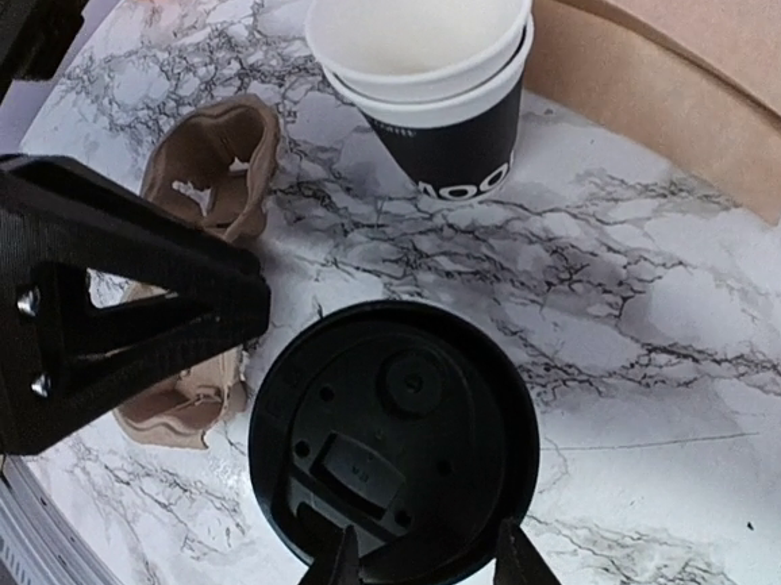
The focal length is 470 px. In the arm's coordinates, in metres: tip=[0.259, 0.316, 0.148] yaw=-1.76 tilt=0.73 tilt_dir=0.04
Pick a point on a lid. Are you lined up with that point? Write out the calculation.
Lid: pixel (395, 427)
Spot straight below the gripper: (440, 531)
Gap right in the image ≈ -0.011 m
Gap up in the image ≈ 0.027 m
Image right, in the arm's axes = (cos(yaw), sin(yaw)) = (cos(-1.76), sin(-1.76)) = (-0.188, -0.982)
Image up, in the arm's axes = (-sin(yaw), cos(yaw)) = (0.982, -0.188)
Move = gap right × image right + gap up × image up = -0.011 × (-0.188, -0.982) + 0.027 × (0.982, -0.188) = (0.029, 0.006) m
Goal = tip + move = (0.259, 0.316) + (0.029, 0.006) = (0.288, 0.322) m
Distance to move = √(0.029² + 0.006²) = 0.030 m
Lined up (within 0.02 m)? 0.030 ≥ 0.02, so no
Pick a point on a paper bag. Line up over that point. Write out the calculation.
Paper bag: pixel (746, 123)
Spot straight below the gripper: (440, 531)
Gap right in the image ≈ 0.165 m
Gap up in the image ≈ 0.178 m
Image right, in the arm's axes = (cos(yaw), sin(yaw)) = (cos(-1.76), sin(-1.76)) = (-0.188, -0.982)
Image up, in the arm's axes = (-sin(yaw), cos(yaw)) = (0.982, -0.188)
Move = gap right × image right + gap up × image up = 0.165 × (-0.188, -0.982) + 0.178 × (0.982, -0.188) = (0.144, -0.195) m
Goal = tip + move = (0.259, 0.316) + (0.144, -0.195) = (0.403, 0.121) m
Distance to move = √(0.144² + (-0.195)²) = 0.242 m
Already lined up (within 0.02 m)? 0.242 ≥ 0.02, so no
